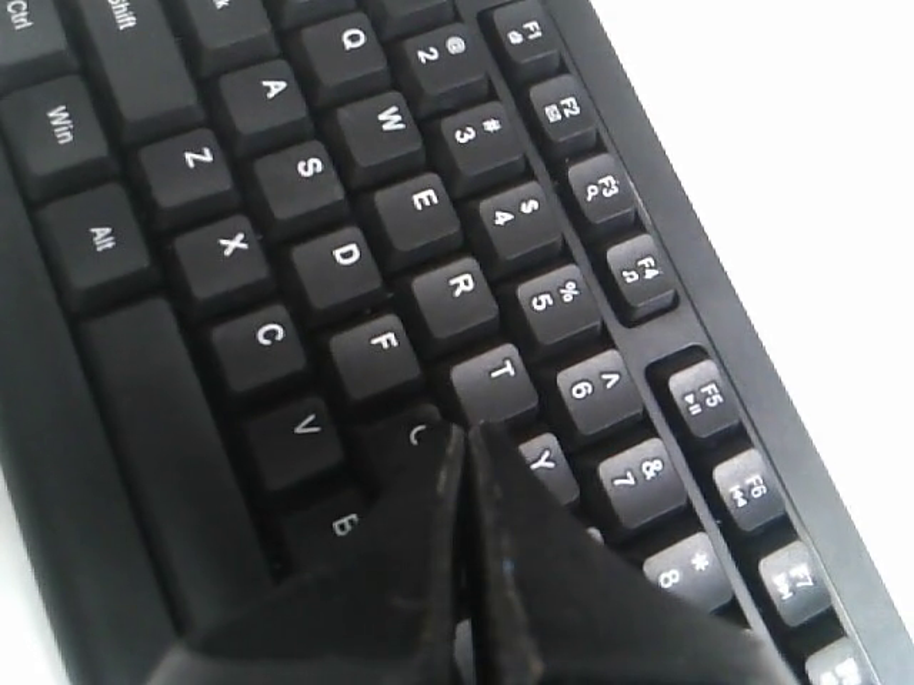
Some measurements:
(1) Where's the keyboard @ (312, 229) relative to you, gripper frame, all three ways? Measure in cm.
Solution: left 2.9 centimeters / up 4.1 centimeters / forward 3.5 centimeters
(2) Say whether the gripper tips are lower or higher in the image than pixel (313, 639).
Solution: higher
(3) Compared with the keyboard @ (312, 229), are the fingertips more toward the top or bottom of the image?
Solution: bottom
